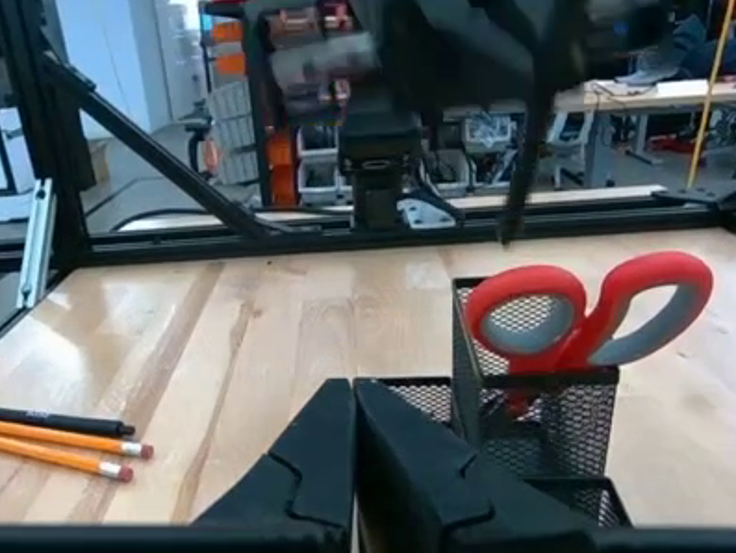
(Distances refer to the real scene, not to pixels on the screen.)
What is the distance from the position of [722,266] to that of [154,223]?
0.635 m

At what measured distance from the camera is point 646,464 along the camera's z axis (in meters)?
0.343

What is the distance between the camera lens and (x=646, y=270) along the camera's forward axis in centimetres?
19.1

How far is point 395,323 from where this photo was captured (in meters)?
0.511

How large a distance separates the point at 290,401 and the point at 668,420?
234 mm

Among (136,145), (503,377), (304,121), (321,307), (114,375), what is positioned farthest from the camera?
(136,145)

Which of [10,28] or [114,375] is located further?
[10,28]

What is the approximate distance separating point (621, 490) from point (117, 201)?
13.491 feet

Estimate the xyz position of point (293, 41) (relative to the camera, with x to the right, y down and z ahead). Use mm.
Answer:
(-32, -100, 257)

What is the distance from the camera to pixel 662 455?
0.349 metres

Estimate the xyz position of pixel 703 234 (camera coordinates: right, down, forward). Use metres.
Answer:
(0.347, -0.043, 0.674)

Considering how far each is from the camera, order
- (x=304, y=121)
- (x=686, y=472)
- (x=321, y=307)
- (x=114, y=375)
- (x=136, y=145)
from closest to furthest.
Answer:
(x=304, y=121)
(x=686, y=472)
(x=114, y=375)
(x=321, y=307)
(x=136, y=145)

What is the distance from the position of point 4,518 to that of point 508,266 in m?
0.485

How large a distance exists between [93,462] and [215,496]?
0.270 feet

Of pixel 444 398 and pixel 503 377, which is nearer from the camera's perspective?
pixel 503 377

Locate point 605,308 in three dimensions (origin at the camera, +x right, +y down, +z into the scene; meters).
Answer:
(0.075, 0.011, 0.202)

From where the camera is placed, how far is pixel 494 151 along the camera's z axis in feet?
7.637

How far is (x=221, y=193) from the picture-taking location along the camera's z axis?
671 mm

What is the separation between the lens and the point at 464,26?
251 millimetres

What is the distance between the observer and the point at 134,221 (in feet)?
2.564

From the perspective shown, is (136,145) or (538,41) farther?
(136,145)

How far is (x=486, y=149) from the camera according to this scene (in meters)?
2.323

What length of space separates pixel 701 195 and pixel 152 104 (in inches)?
182.00
